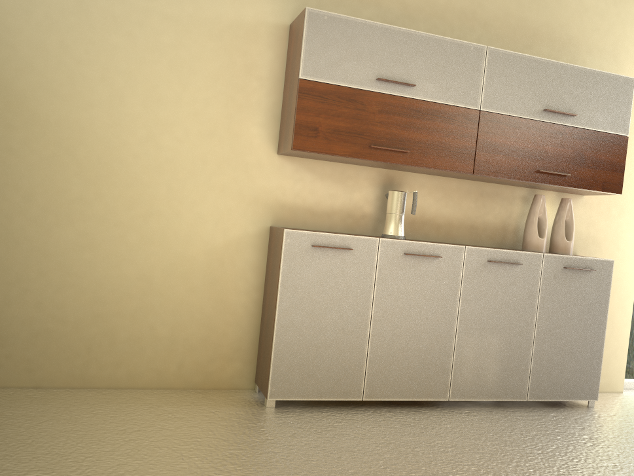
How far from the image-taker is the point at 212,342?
3.48 m

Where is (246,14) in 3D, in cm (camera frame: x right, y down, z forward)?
(-41, -132, 343)

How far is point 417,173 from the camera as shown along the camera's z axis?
383cm

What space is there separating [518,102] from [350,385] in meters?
2.03

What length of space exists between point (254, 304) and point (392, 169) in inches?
48.2

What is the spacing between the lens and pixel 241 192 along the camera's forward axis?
11.4 feet

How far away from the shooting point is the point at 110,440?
103 inches

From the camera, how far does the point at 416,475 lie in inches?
102

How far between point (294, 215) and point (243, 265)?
0.44m

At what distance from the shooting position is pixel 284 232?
127 inches

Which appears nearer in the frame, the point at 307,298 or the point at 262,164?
the point at 307,298

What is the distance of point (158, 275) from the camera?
3.36 m

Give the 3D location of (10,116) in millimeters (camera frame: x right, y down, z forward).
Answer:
(-1635, -650, 3078)

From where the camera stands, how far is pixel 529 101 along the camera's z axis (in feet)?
12.0

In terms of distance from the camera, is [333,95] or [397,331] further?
[397,331]

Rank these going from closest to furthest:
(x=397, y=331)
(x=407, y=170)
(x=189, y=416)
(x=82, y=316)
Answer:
(x=189, y=416) < (x=82, y=316) < (x=397, y=331) < (x=407, y=170)

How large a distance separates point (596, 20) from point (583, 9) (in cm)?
14

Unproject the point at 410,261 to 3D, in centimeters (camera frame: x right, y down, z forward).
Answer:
(56, 14, 348)

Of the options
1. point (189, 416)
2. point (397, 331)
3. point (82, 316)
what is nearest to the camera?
point (189, 416)

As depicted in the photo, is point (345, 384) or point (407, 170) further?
point (407, 170)

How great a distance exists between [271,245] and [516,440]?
5.72 ft

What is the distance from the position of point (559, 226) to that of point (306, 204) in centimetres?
176

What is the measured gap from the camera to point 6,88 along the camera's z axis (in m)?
3.06
